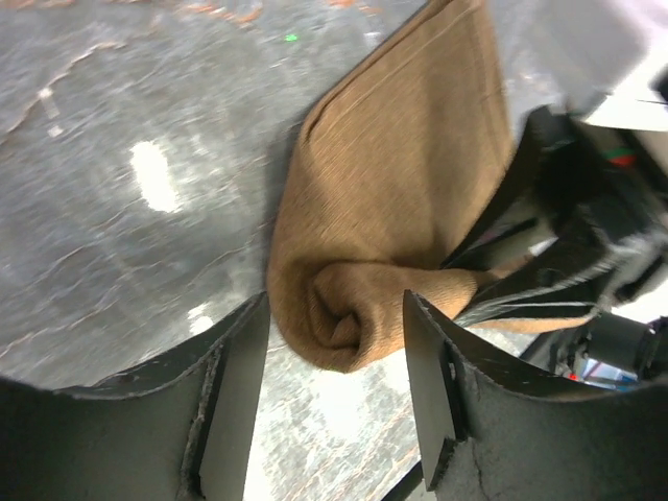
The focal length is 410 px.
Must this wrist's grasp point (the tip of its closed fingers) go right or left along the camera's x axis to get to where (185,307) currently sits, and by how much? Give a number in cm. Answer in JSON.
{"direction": "left", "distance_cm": 5.5}

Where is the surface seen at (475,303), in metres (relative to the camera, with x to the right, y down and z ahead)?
(0.070, 0.026, 0.211)

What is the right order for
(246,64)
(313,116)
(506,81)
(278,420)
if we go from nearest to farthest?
1. (246,64)
2. (313,116)
3. (278,420)
4. (506,81)

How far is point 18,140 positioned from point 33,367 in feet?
0.215

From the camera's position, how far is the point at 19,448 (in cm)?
3.7

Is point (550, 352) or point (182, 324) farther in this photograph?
point (550, 352)

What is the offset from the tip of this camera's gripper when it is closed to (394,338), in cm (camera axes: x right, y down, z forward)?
(2.4, 1.7, 2.0)

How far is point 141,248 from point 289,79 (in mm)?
82

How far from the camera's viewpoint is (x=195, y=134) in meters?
0.136

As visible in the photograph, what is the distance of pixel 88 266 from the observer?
124 millimetres

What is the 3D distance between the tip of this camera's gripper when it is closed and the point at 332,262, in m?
0.042

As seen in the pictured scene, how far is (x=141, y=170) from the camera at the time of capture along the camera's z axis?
0.419ft

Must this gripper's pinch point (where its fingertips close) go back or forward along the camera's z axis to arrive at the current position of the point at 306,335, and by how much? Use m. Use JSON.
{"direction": "forward", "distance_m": 0.031}

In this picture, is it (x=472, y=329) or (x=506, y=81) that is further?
(x=472, y=329)

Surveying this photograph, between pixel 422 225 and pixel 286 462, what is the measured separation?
14.5cm

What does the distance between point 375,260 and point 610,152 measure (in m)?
0.109

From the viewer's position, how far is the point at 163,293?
142 mm

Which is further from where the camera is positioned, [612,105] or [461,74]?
[461,74]

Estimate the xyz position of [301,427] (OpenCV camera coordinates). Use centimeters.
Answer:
(-2.0, 8.9, 20.6)

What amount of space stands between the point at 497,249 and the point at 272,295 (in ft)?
0.420

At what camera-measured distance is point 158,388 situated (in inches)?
2.57

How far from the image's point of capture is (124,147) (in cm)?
12.3

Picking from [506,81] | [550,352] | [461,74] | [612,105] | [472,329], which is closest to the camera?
[612,105]

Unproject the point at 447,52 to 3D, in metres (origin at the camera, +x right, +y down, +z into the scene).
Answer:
(0.057, -0.105, 0.214)

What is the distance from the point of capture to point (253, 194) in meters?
0.157

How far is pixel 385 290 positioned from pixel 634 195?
9.6 centimetres

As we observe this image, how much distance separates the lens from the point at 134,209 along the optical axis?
129 millimetres
